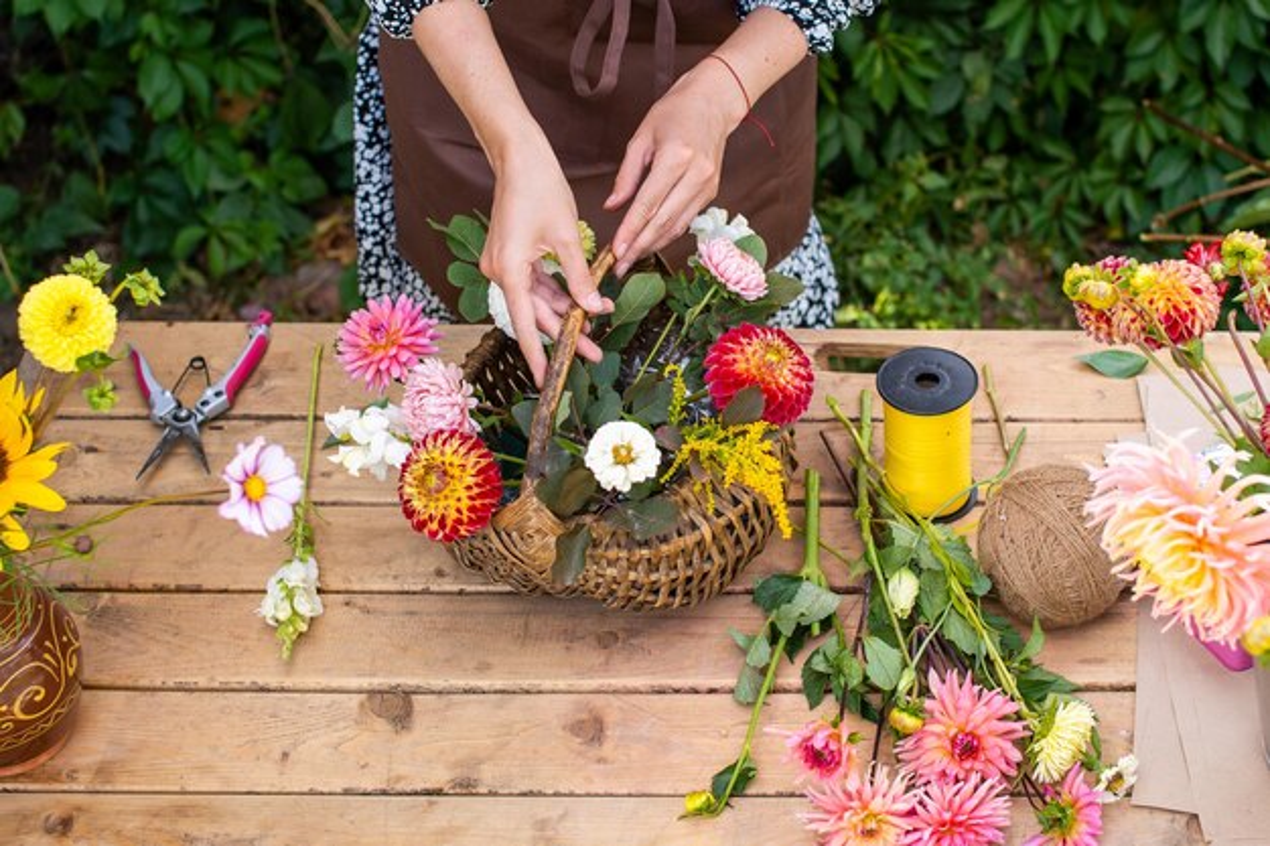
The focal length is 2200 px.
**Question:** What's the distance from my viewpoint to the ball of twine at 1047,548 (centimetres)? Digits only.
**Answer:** 194.0

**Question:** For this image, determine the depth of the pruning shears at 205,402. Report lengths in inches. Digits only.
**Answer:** 89.0

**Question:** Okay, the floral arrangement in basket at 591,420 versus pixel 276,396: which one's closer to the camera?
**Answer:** floral arrangement in basket at 591,420

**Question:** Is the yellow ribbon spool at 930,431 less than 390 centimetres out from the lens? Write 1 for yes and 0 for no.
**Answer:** 1

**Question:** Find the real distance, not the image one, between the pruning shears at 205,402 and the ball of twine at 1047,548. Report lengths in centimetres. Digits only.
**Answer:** 87.6

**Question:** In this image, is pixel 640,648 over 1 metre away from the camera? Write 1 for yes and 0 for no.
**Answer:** 1

